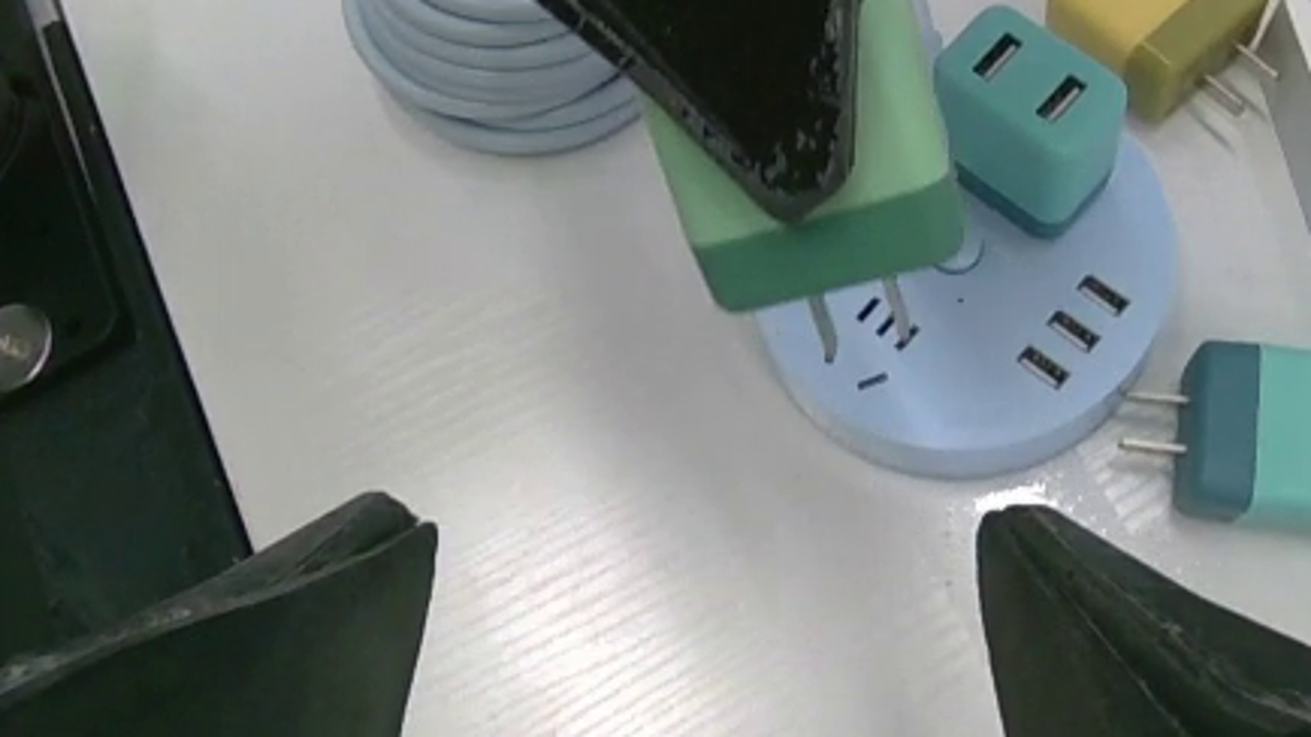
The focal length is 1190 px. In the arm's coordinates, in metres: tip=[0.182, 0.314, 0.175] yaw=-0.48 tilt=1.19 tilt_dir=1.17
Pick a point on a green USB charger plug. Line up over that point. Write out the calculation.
Green USB charger plug: pixel (1288, 430)
Spot straight below the gripper: (832, 644)
Error right in the image ≈ 0.110 m
Error up in the image ≈ 0.045 m
Image right, in the arm's axes = (cos(yaw), sin(yaw)) = (cos(-0.48), sin(-0.48)) = (0.887, -0.462)
Image up, in the arm's axes = (-sin(yaw), cos(yaw)) = (0.462, 0.887)
Move = error right × image right + error up × image up = 0.110 × (0.887, -0.462) + 0.045 × (0.462, 0.887) = (0.118, -0.011) m
Goal = tip + move = (0.182, 0.314) + (0.118, -0.011) = (0.300, 0.303) m
Length of the move = √(0.118² + (-0.011)²) = 0.119 m
Already lined up (within 0.02 m)? 0.119 ≥ 0.02, so no
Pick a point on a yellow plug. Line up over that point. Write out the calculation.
Yellow plug: pixel (1155, 4)
Spot straight below the gripper: (832, 644)
Error right in the image ≈ 0.092 m
Error up in the image ≈ 0.163 m
Image right, in the arm's axes = (cos(yaw), sin(yaw)) = (cos(-0.48), sin(-0.48)) = (0.887, -0.462)
Image up, in the arm's axes = (-sin(yaw), cos(yaw)) = (0.462, 0.887)
Move = error right × image right + error up × image up = 0.092 × (0.887, -0.462) + 0.163 × (0.462, 0.887) = (0.157, 0.102) m
Goal = tip + move = (0.182, 0.314) + (0.157, 0.102) = (0.339, 0.416) m
Length of the move = √(0.157² + 0.102²) = 0.187 m
Already lined up (within 0.02 m)? 0.187 ≥ 0.02, so no
